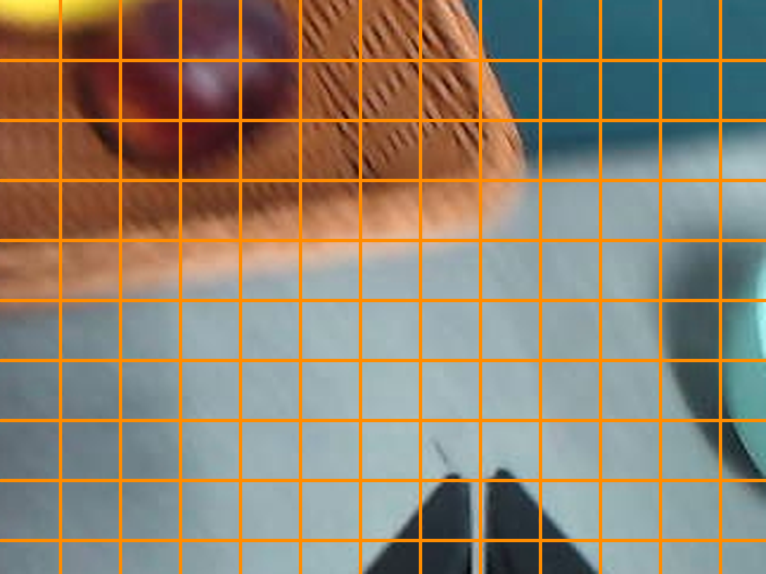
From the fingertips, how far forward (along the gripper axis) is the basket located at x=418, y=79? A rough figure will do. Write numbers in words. Twenty-six centimetres
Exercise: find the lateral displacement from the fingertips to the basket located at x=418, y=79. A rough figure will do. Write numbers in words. Two centimetres left
